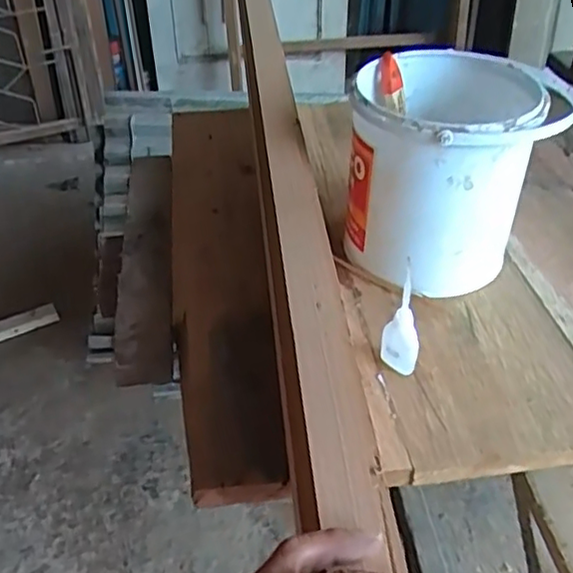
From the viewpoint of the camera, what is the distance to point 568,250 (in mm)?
740

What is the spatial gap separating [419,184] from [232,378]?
24.8cm

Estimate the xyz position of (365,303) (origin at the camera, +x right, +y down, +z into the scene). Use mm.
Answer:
(81, 18, 673)

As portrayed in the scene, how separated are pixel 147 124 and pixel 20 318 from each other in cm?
67.4

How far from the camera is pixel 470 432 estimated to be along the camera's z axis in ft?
1.78

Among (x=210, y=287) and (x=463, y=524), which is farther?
(x=463, y=524)

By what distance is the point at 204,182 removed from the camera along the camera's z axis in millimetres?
838

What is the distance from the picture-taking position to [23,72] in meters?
2.26

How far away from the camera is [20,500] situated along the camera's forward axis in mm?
1480

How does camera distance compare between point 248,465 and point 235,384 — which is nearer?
point 248,465

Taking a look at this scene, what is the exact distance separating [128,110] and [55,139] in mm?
925

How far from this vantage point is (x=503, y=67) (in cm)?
68.2

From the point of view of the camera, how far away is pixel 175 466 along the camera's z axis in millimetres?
1522

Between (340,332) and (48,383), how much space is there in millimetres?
1568

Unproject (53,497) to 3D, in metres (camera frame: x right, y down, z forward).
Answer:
(-0.526, 0.476, 1.485)

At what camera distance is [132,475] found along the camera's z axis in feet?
5.01

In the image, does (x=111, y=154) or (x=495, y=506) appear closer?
(x=495, y=506)

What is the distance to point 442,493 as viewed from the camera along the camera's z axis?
1538mm

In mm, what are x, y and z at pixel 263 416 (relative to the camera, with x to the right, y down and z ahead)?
(-19, 106, 538)

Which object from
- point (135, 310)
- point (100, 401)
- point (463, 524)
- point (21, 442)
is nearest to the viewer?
point (135, 310)

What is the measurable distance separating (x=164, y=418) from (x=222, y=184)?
94.5 centimetres

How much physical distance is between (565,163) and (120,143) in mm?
1268

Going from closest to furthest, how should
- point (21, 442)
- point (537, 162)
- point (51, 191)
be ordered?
point (537, 162) → point (21, 442) → point (51, 191)
